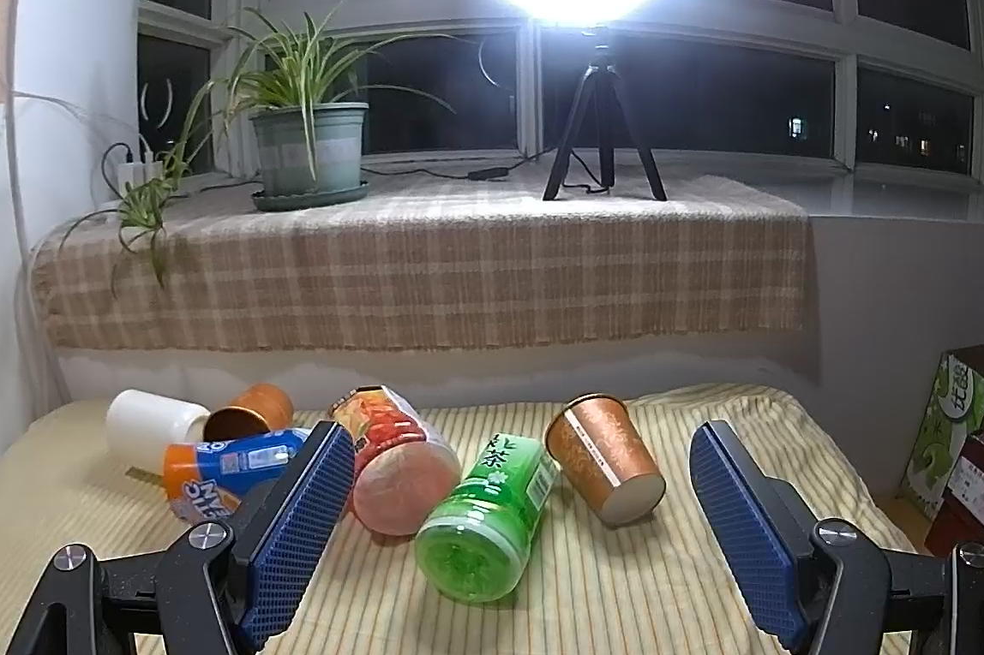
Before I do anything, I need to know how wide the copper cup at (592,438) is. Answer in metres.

That'd be about 0.059 metres.

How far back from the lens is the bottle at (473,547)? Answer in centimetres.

26.4 centimetres from the camera.

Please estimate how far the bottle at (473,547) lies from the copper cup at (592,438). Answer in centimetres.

That's roughly 12.7 centimetres.

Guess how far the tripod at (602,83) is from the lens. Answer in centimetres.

Close to 52.9 centimetres.

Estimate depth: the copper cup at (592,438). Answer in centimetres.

It's 35.9 centimetres away.

